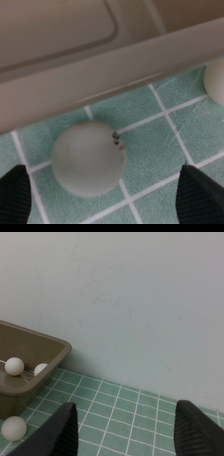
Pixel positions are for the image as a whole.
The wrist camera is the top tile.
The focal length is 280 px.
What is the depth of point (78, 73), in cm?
8.9
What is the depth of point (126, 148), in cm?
17.5
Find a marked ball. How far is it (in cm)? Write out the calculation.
Location: (88, 158)
Opposite edges: (73, 124), (103, 194)
Size in the image = sqrt((103 - 73)^2 + (194 - 124)^2) = 76 px
Real size ≈ 3.9 cm
Depth = focal length * real size / size in the image = 280 * 3.9 / 76 = 14.4 cm
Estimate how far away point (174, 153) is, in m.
0.179
